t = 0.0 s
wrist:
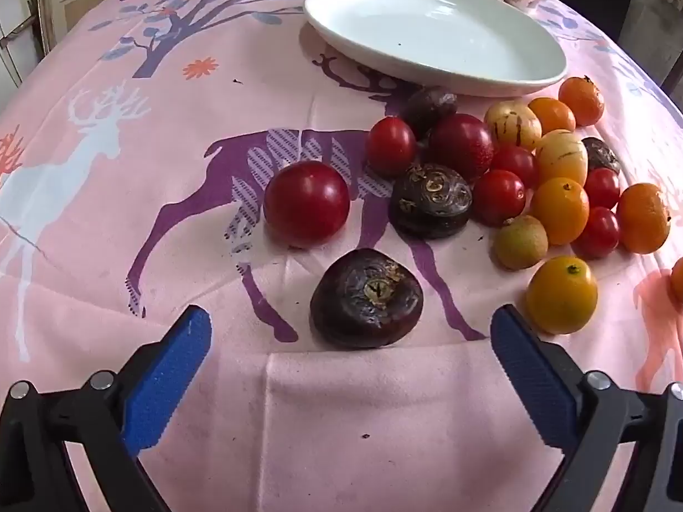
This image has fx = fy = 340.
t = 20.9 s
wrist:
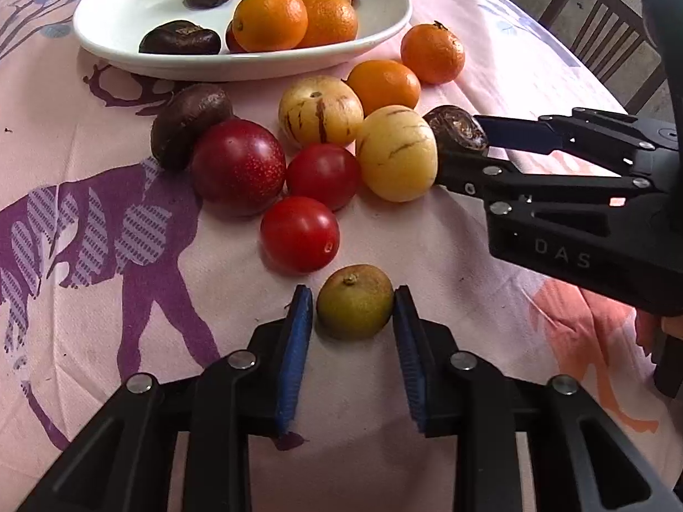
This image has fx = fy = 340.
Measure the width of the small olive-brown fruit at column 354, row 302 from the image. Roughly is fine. 0.03 m
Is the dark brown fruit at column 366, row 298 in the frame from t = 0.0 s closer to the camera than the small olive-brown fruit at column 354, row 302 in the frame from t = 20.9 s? no
